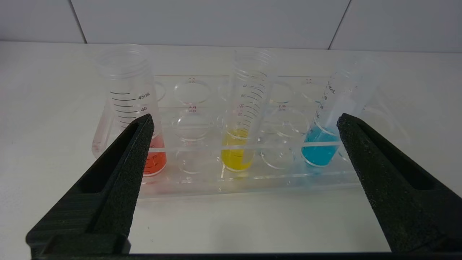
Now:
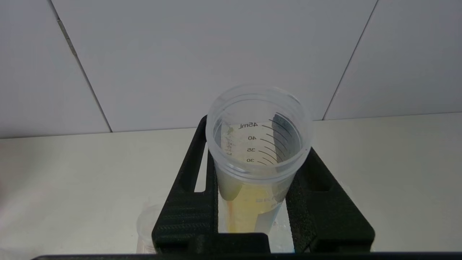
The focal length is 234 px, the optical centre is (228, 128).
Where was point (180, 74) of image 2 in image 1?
out of view
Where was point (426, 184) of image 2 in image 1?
[438, 108]
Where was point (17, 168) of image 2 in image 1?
out of view
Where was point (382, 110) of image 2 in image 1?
[391, 41]
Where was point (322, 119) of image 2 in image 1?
[328, 48]
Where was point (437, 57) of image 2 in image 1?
out of view
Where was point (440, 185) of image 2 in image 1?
[453, 110]
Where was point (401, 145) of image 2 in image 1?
[410, 74]
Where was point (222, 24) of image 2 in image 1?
out of view
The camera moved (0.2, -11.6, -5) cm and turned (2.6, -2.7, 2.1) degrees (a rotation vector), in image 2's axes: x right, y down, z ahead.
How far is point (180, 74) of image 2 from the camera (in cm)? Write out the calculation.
In image 1: out of view, so can't triangulate
Estimated depth ≈ 34.8 cm
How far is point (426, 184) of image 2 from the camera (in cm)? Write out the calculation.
In image 1: (438, 108)
Lens distortion: small
Corrected for the turn = (438, 108) rotated by (-2.6, 2.7, -2.1) degrees = (457, 110)
Disparity in y = 110 − 184 = -74 px
Pixels from centre = 110 − 128 = -18 px
Depth = (focal length × move down − pixels from centre × move ahead) / disparity = (234 × (-11.6) − (-18) × (-5)) / (-74) = (-2714.4 − 90) / (-74) = -2804.4 / (-74) = 37.9 cm
